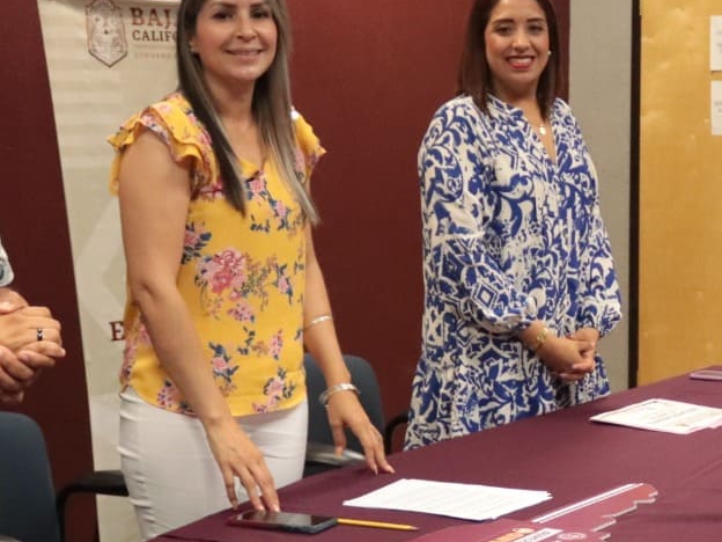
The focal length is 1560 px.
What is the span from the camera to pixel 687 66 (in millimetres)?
6453

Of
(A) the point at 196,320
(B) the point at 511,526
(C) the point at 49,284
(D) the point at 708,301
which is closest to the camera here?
(B) the point at 511,526

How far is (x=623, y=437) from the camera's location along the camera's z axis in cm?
290

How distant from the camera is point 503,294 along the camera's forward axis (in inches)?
123

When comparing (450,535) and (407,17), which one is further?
(407,17)

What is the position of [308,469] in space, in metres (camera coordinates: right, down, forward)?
(-0.11, 0.42, 3.30)

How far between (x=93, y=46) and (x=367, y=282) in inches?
60.4

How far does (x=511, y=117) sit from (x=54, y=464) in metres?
1.59

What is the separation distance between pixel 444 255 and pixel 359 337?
219 centimetres

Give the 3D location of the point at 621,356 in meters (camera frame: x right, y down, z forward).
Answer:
(1.14, 0.37, 6.75)

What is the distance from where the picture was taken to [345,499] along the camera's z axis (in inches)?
94.8

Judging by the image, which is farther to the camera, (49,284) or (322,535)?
(49,284)

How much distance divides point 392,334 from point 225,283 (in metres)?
2.96

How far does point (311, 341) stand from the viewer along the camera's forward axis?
288 centimetres

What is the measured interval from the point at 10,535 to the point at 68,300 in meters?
1.27

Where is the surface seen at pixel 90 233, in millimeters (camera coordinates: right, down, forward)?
(-695, -94, 4122)

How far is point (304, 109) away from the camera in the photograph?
5.05 metres

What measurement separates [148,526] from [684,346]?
4.23 m

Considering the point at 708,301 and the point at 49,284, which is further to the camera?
the point at 708,301

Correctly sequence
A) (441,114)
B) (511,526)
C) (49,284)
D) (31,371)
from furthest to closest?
(49,284) → (441,114) → (511,526) → (31,371)

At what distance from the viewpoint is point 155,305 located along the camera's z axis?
2.47m

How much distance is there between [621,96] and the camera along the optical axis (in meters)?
6.63

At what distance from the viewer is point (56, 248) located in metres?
4.04
